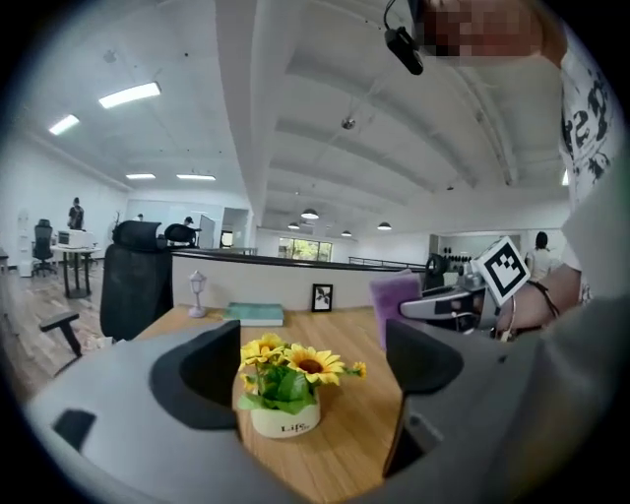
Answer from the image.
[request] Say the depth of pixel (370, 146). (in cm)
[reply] 285.2 centimetres
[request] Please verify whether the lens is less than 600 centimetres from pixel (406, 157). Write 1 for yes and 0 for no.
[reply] 1
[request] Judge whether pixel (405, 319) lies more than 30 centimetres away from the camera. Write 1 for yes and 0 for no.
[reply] 0
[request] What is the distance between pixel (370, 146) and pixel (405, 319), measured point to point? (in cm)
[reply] 380.6 centimetres
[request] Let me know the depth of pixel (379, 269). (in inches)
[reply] 37.0 inches
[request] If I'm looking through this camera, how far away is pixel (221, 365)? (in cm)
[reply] 6.4 centimetres
